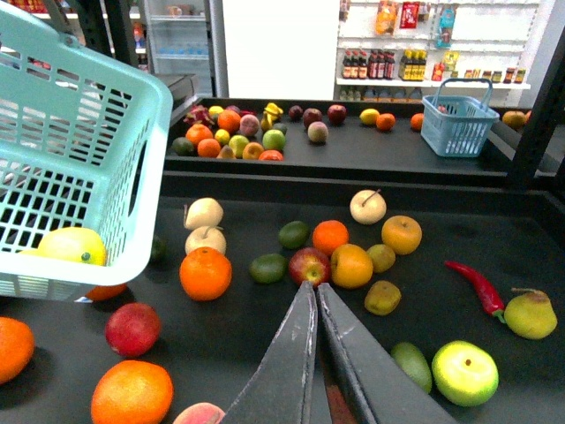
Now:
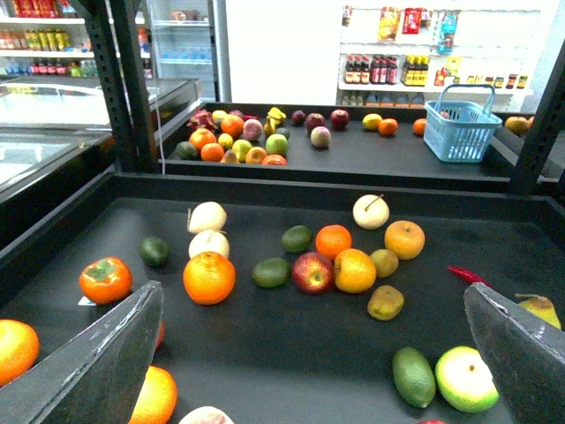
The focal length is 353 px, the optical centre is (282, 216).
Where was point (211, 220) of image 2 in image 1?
[208, 216]
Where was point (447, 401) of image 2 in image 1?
[443, 395]
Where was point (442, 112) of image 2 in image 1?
[440, 107]
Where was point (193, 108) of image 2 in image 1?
[190, 103]
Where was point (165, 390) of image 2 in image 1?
[161, 387]
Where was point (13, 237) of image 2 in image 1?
hidden
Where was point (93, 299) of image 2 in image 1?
[89, 296]
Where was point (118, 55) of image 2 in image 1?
[113, 50]
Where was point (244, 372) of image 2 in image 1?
[241, 368]
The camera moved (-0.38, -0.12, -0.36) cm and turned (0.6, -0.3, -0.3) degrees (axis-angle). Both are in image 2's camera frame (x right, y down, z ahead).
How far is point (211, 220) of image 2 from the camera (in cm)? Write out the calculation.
Same point in image 1: (208, 216)
Lens distortion: small
Without the rotation = (208, 216) rotated by (-0.6, 0.3, 0.3) degrees = (210, 219)
Parallax in x = 210 - 211 = -1 px, too small to triangulate
Depth by eye ≈ 83.1 cm
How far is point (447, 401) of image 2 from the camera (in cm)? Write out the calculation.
Same point in image 1: (443, 395)
Lens distortion: small
Without the rotation = (443, 395) rotated by (-0.6, 0.3, 0.3) degrees = (445, 401)
Parallax in x = 445 - 447 = -2 px, too small to triangulate
Depth by eye ≈ 49.6 cm
